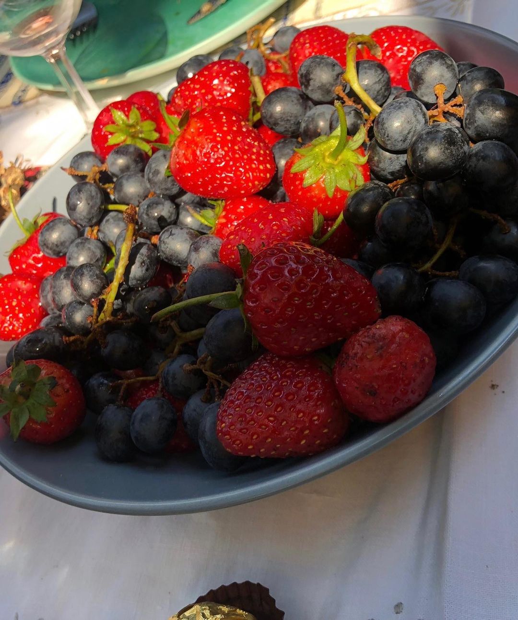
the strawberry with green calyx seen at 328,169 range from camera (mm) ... 265
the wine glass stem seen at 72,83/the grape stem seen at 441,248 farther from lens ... wine glass stem
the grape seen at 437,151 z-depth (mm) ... 235
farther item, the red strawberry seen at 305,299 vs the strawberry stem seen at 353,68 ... strawberry stem
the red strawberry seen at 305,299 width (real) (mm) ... 33
